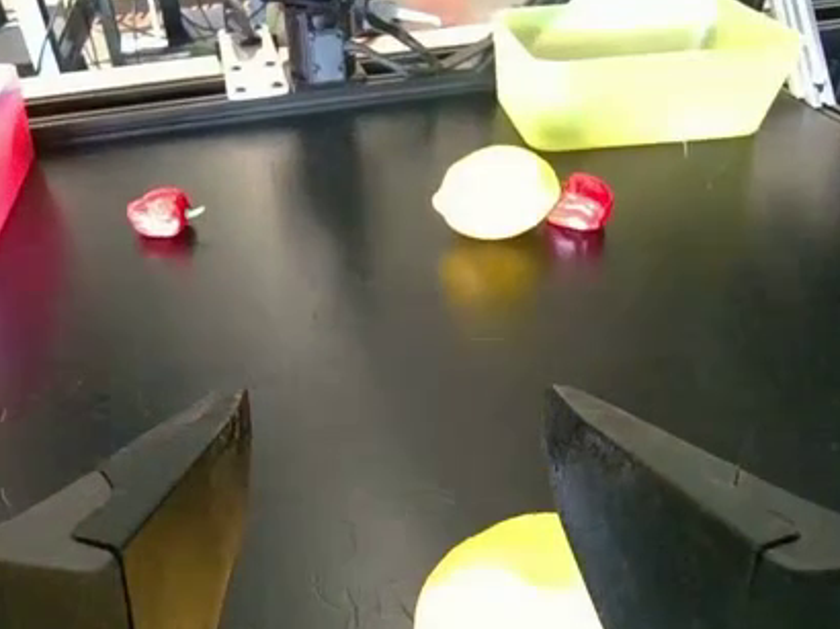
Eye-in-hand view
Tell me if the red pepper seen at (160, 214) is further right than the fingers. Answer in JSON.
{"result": false}
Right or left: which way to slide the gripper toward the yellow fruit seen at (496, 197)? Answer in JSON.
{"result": "right"}
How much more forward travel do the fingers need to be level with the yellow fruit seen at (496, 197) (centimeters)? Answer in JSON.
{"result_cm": 27.0}
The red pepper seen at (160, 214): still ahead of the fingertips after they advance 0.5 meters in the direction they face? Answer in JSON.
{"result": false}
